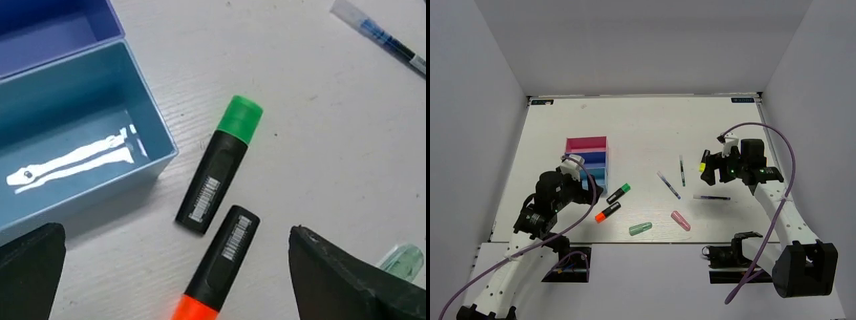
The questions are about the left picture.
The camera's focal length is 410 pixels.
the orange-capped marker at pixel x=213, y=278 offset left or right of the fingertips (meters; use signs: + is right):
0.02
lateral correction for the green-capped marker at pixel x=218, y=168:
right
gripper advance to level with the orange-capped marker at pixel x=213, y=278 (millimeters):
48
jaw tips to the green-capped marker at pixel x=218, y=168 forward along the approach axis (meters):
0.12
